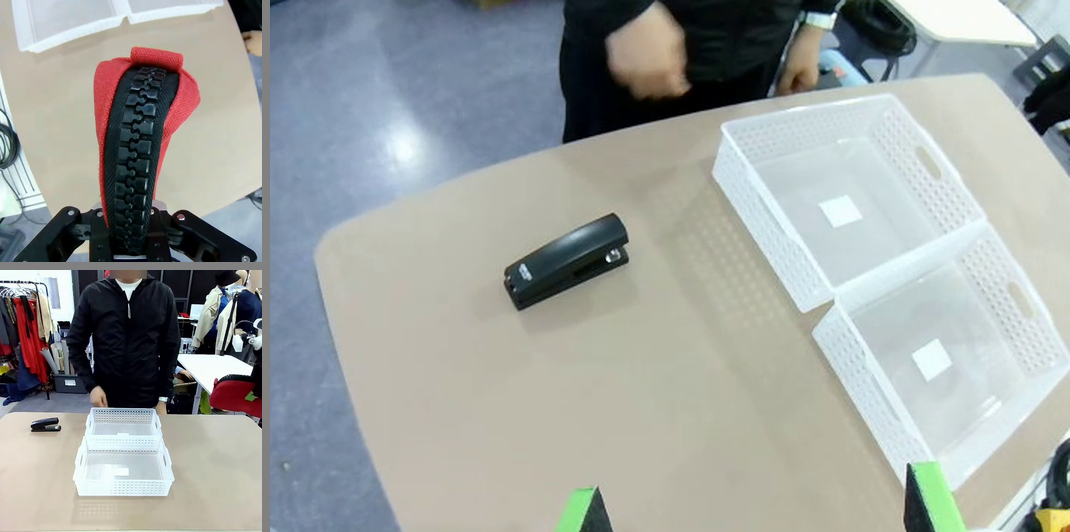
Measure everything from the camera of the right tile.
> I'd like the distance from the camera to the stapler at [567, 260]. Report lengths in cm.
About 46.0 cm from the camera.
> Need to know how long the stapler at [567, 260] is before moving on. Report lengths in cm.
close to 11.7 cm
